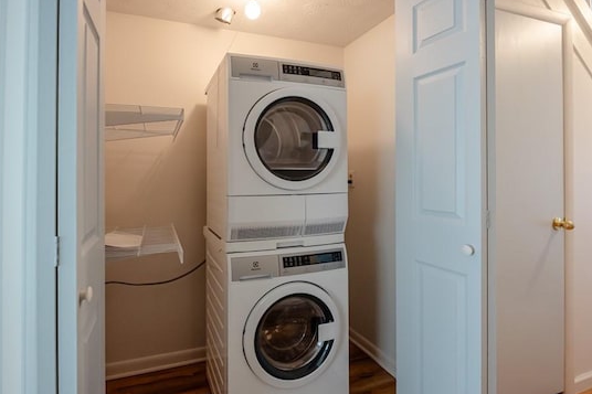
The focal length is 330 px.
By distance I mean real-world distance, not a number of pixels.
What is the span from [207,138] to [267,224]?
964 millimetres

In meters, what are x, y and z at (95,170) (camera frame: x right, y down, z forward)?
(-0.67, -0.09, 1.09)

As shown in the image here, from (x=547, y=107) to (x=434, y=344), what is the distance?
141 centimetres

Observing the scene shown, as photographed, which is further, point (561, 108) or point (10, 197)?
point (561, 108)

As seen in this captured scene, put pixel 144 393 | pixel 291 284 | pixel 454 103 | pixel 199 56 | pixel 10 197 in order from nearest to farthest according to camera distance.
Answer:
pixel 10 197, pixel 454 103, pixel 291 284, pixel 144 393, pixel 199 56

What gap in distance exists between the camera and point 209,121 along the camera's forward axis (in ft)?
6.70

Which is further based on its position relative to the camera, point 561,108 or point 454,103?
point 561,108

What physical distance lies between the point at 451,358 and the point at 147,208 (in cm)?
191

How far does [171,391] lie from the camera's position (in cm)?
195

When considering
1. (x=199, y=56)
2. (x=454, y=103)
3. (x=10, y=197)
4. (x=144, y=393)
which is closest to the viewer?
(x=10, y=197)

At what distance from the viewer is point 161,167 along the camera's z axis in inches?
86.9

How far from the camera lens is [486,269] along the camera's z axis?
1.24m

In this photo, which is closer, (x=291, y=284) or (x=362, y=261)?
(x=291, y=284)

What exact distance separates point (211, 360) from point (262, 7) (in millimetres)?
2196

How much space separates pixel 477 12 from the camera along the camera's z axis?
1213 mm

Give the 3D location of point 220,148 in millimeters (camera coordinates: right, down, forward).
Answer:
(-390, -249, 1678)

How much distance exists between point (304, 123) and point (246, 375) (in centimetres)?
126

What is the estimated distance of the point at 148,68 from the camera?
216 cm

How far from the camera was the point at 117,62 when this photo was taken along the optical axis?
6.85 ft

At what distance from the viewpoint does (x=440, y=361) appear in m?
1.40

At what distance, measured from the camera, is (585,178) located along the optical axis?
1880 millimetres

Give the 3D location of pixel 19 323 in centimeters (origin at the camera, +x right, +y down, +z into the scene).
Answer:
(-67, 31, 79)

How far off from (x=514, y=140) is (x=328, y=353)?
1459 mm
